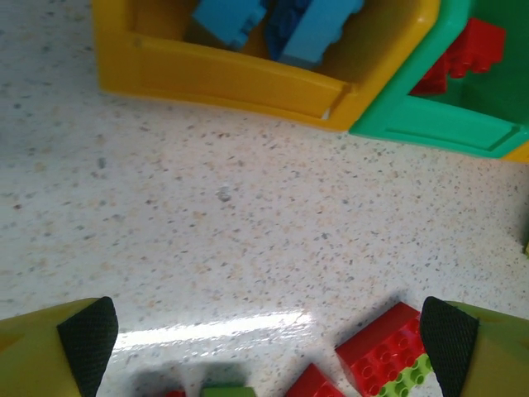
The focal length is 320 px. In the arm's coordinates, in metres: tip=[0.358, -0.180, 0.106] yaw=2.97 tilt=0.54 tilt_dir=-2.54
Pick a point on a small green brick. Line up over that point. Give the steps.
Small green brick: pixel (414, 375)
Where the gripper would land: (202, 242)
Error right in the picture ≈ 0.155 m
Error up in the picture ≈ -0.115 m
Picture right, in the arm's axes = (cos(yaw), sin(yaw)) = (cos(2.97), sin(2.97)) = (-0.985, 0.171)
Picture up, in the arm's axes = (-sin(yaw), cos(yaw)) = (-0.171, -0.985)
Move = error right · picture right + error up · picture up = 0.155 · (-0.985, 0.171) + (-0.115) · (-0.171, -0.985) = (-0.133, 0.140) m
Target = tip + move = (0.358, -0.180) + (-0.133, 0.140) = (0.225, -0.040) m
Distance to move = √((-0.133)² + 0.140²) = 0.193 m
Lined up before moving (within 0.02 m)? 0.193 ≥ 0.02, so no
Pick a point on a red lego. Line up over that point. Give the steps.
Red lego: pixel (388, 346)
Where the gripper would land: (202, 242)
Error right in the picture ≈ 0.120 m
Error up in the picture ≈ -0.079 m
Picture right, in the arm's axes = (cos(yaw), sin(yaw)) = (cos(2.97), sin(2.97)) = (-0.985, 0.171)
Picture up, in the arm's axes = (-sin(yaw), cos(yaw)) = (-0.171, -0.985)
Move = error right · picture right + error up · picture up = 0.120 · (-0.985, 0.171) + (-0.079) · (-0.171, -0.985) = (-0.105, 0.098) m
Target = tip + move = (0.358, -0.180) + (-0.105, 0.098) = (0.253, -0.082) m
Distance to move = √((-0.105)² + 0.098²) = 0.144 m
Lined up before moving (within 0.02 m)? 0.144 ≥ 0.02, so no
